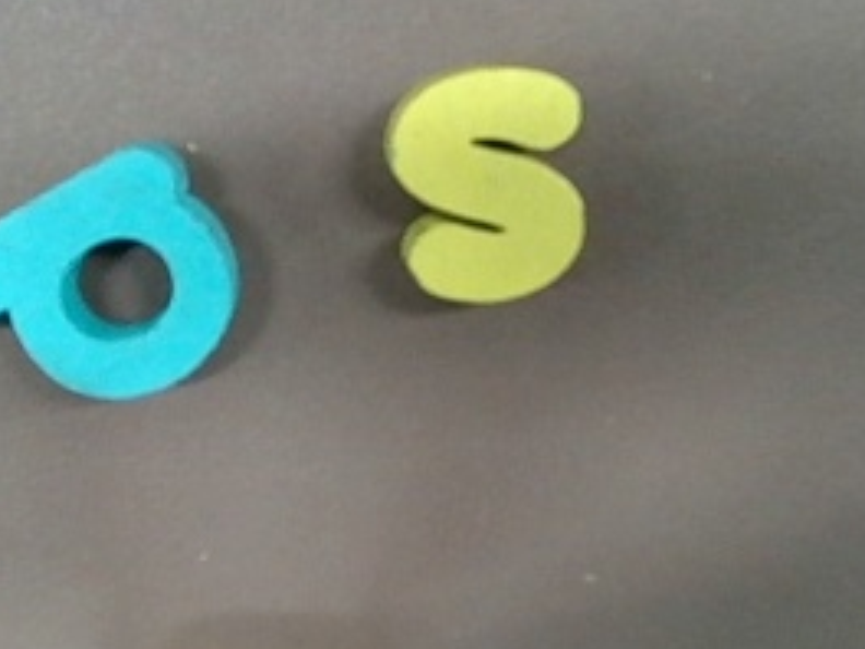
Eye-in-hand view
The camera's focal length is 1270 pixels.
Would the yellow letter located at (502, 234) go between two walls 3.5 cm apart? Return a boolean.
true
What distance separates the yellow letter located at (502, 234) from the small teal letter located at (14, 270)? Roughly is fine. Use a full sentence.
The direct distance between the yellow letter located at (502, 234) and the small teal letter located at (14, 270) works out to 5 cm.
